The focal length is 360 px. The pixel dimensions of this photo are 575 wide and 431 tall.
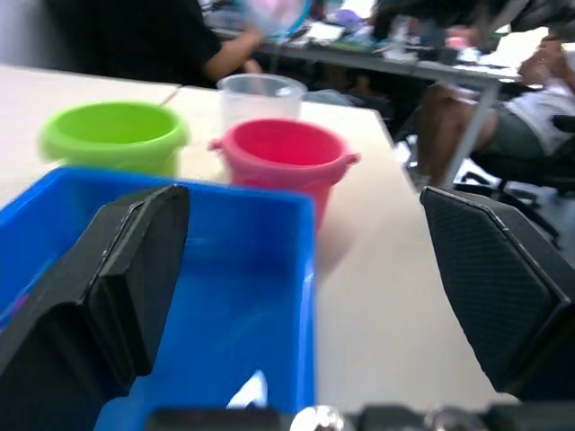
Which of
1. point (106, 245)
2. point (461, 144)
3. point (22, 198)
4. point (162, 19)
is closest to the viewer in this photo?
point (106, 245)

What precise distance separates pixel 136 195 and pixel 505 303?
7.8 centimetres

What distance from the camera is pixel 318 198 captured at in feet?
0.951

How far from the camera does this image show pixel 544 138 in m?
1.235

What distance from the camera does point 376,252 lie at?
33.8cm

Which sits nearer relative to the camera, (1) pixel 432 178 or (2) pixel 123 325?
(2) pixel 123 325

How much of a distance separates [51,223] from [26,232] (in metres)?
0.021

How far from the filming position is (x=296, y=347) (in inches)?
6.56

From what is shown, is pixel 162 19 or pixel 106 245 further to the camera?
pixel 162 19

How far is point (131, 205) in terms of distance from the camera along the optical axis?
7.1 cm

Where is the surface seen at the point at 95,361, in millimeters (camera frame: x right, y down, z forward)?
(-33, 25, 60)

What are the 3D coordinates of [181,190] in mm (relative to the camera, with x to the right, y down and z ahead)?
(-27, -6, 91)

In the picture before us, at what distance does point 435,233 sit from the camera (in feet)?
0.308

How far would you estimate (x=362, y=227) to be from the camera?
14.49 inches

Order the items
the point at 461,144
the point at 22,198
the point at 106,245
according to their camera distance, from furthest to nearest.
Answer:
the point at 461,144, the point at 22,198, the point at 106,245

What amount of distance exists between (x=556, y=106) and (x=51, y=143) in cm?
155.5

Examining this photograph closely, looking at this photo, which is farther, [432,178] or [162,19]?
[432,178]

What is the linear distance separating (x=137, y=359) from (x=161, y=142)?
0.808 feet

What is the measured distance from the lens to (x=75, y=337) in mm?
56

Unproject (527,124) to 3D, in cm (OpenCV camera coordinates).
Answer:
(87.8, -33.1, 126.6)

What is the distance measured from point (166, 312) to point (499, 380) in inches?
2.74

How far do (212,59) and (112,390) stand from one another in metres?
1.004

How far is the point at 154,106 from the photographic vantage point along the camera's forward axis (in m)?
0.339
